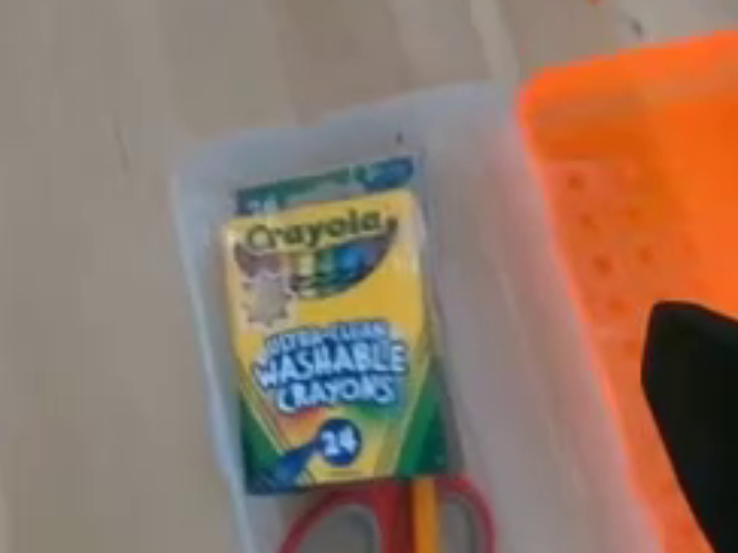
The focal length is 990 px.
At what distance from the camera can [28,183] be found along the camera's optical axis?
15.19 inches

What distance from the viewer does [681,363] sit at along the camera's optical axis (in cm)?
10.8

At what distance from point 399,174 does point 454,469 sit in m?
0.108

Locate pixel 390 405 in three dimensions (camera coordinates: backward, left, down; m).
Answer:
(-0.339, -0.006, 0.042)

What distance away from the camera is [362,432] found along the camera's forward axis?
0.340 metres

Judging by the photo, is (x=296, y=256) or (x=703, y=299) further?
(x=703, y=299)

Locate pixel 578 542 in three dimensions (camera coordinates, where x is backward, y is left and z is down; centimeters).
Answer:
(-37.9, -7.3, 9.4)

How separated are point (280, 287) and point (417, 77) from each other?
0.391 ft

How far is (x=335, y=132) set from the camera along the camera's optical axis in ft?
1.306

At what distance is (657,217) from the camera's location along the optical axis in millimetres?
412

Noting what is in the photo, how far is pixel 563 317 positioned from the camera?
0.389 m

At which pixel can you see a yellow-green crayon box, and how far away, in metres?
(326, 338), 0.345 metres

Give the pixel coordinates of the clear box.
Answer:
(563, 551)

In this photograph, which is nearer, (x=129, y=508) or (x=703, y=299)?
(x=129, y=508)

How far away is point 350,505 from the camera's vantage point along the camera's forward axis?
0.366 metres

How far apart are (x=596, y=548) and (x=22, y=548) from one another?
20.7cm

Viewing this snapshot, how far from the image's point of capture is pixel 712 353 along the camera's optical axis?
103 millimetres

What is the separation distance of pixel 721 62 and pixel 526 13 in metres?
0.079
